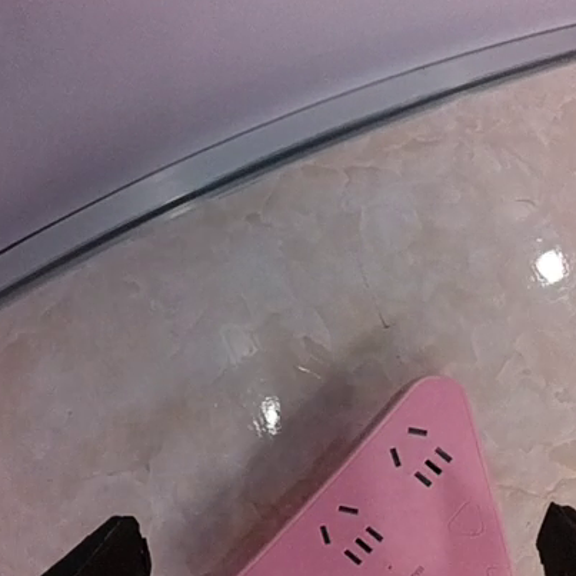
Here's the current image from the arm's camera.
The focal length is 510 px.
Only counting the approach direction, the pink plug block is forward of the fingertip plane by 5.4cm.
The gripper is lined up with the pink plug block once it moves 2.3cm right and 8.2cm down.
